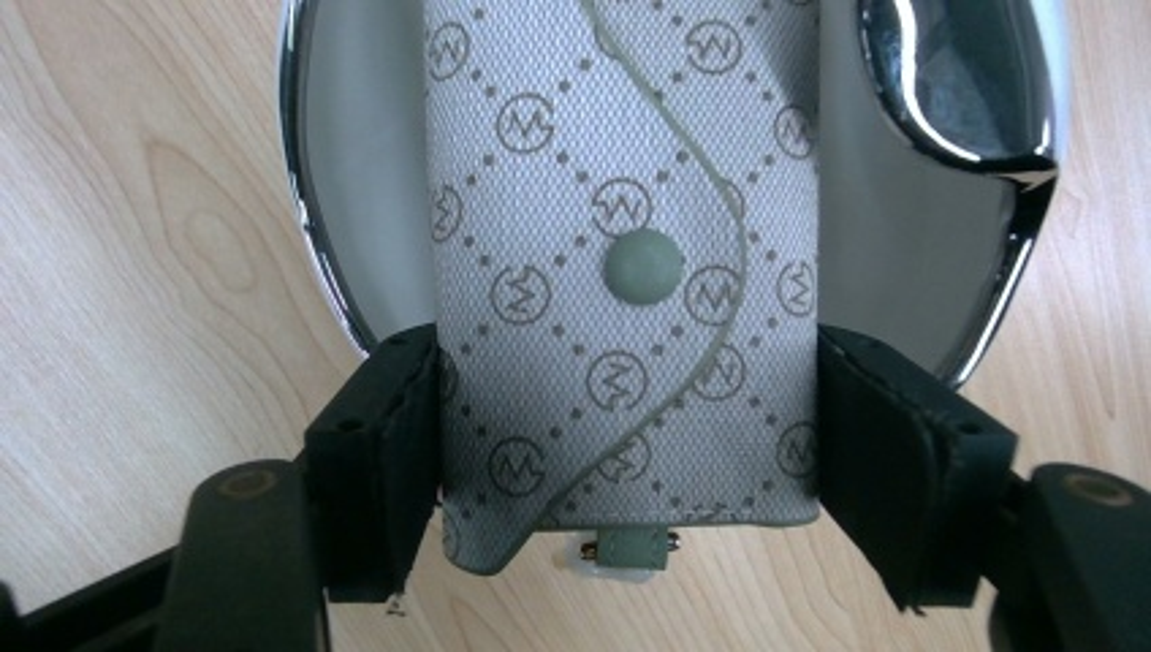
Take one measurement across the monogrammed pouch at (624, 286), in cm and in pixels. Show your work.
Real size ≈ 5.4 cm
Edge pixels: (438, 286), (815, 286)
Size in the image = 815 - 438 = 377 px
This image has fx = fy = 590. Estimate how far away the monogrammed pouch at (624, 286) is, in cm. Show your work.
Distance = focal length * real size / size in the image = 590 * 5.4 / 377 = 8.5 cm
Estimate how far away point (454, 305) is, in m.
0.083
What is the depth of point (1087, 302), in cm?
24.9
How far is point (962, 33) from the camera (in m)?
0.075
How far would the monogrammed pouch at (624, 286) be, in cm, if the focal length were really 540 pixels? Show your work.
Distance = focal length * real size / size in the image = 540 * 5.4 / 377 = 7.7 cm
